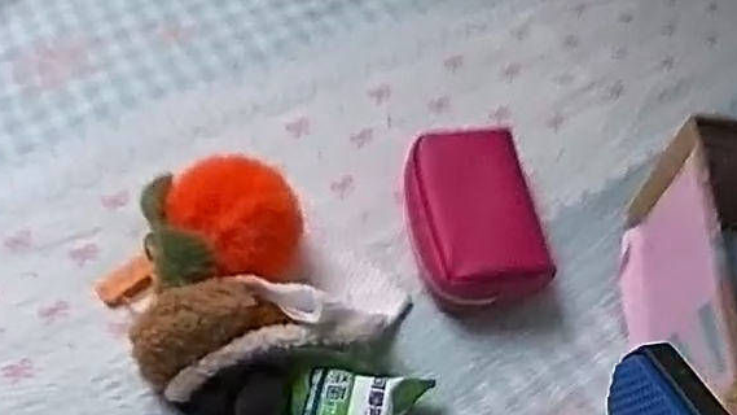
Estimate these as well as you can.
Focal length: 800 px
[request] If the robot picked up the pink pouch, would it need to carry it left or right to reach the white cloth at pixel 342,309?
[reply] Left.
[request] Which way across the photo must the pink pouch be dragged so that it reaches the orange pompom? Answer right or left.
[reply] Left.
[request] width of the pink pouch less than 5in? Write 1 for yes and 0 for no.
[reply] 1
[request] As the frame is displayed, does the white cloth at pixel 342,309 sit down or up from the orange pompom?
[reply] Down.
